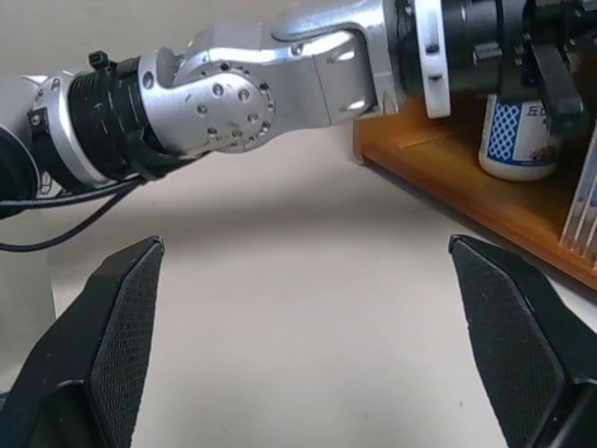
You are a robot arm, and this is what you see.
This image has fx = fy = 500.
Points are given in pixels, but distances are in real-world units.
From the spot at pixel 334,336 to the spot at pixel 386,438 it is 7 cm.
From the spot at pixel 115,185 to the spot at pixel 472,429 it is 21 cm.
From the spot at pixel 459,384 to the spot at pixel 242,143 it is 16 cm.
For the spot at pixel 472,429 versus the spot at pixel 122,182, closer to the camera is the spot at pixel 472,429.
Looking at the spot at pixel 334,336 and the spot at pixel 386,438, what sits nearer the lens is the spot at pixel 386,438.
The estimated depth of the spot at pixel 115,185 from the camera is 26 cm.
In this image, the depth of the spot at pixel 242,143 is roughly 24 cm.
